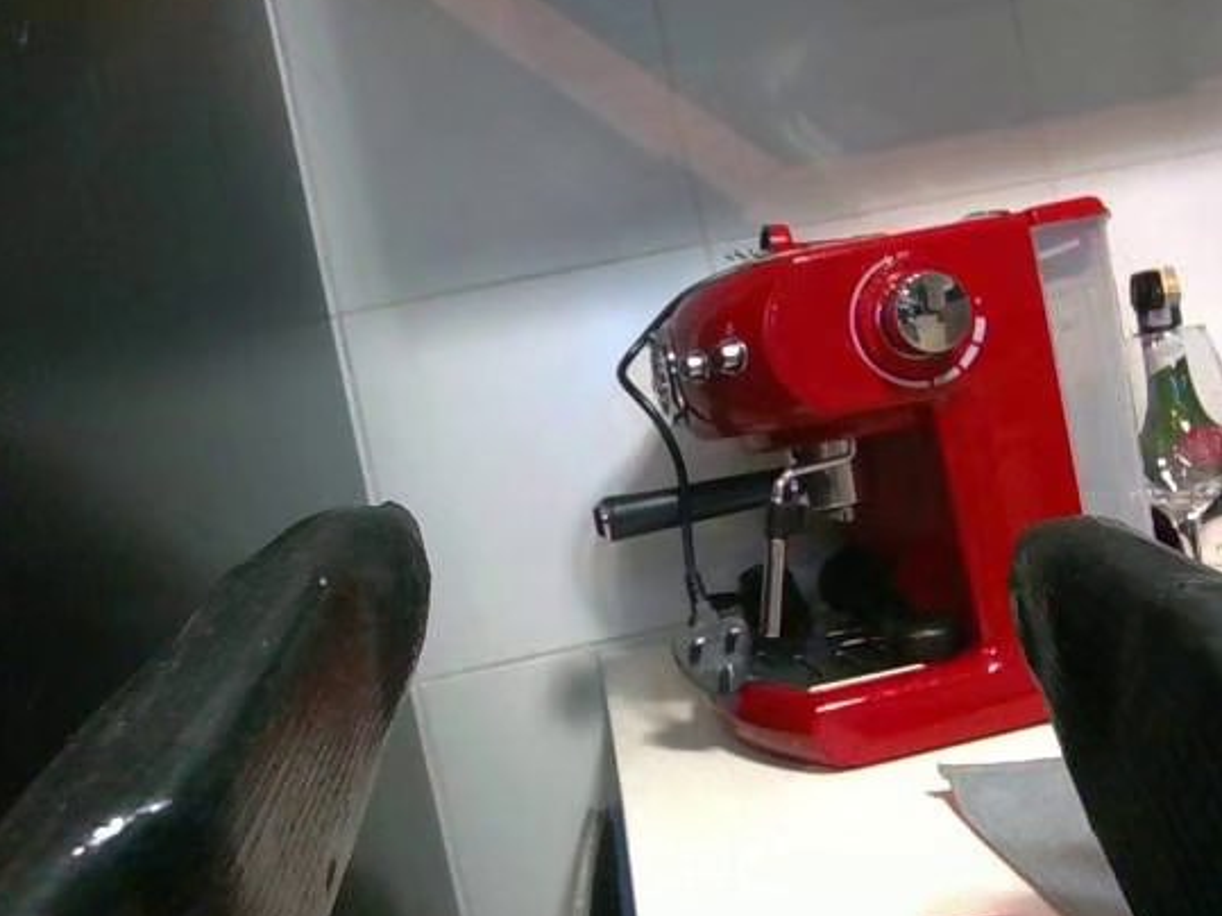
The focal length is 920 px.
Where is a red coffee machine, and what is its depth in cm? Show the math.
Location: (873, 359)
Endpoints: (815, 762), (859, 240)
Size in pixels = sqrt((859 - 815)^2 + (762 - 240)^2) = 524 px
Actual size: about 27.2 cm
Distance from the camera = focal length * actual size / size in pixels = 920 * 27.2 / 524 = 47.8 cm
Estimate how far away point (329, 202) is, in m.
0.663
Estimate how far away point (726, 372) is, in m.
0.496
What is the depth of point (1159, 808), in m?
0.073
